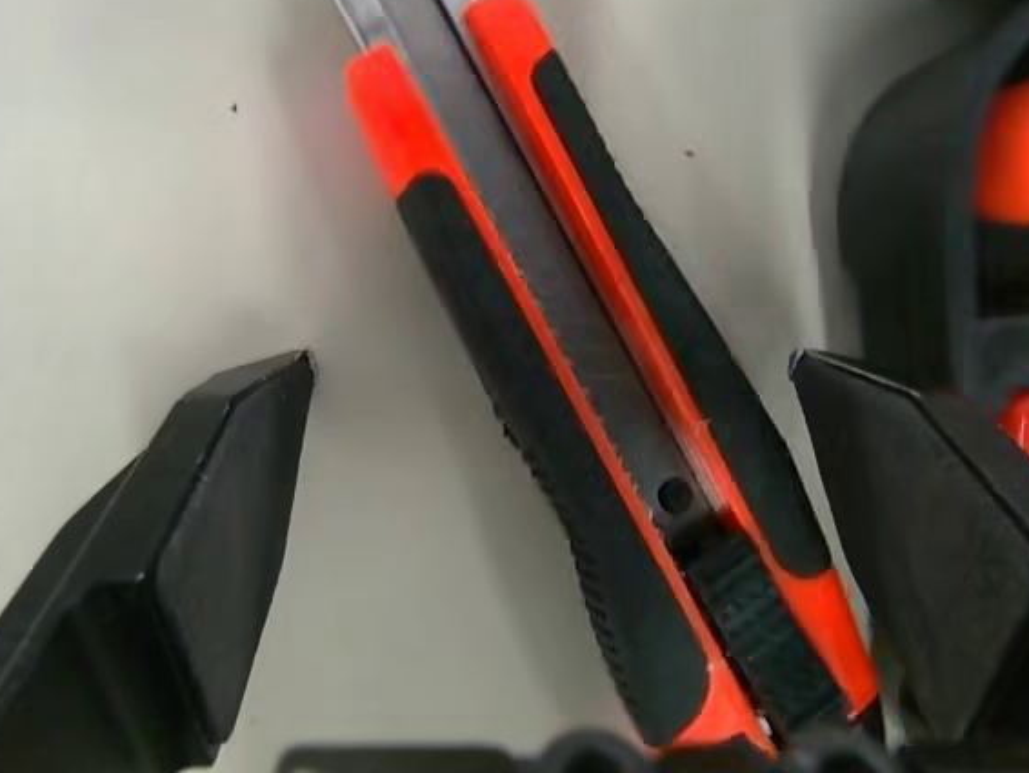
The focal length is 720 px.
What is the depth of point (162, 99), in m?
0.10
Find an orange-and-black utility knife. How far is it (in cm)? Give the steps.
Location: (649, 441)
Edge pixels: (478, 372), (682, 278)
Size in pixels = sqrt((682 - 478)**2 + (372 - 278)**2) = 225 px
Real size ~ 3.1 cm
Distance = focal length * real size / size in pixels = 720 * 3.1 / 225 = 9.9 cm
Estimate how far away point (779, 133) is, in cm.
11.4
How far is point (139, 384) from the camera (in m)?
0.10
